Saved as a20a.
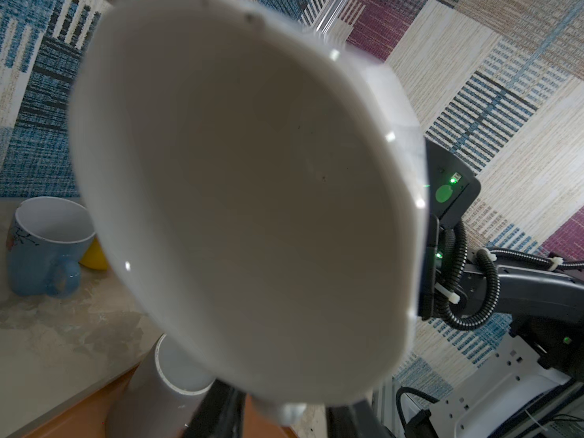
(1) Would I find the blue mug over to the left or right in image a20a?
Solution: left
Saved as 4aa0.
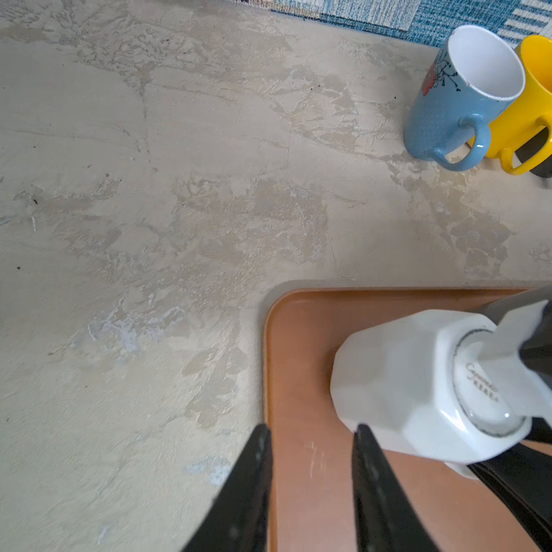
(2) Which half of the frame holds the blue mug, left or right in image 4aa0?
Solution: right
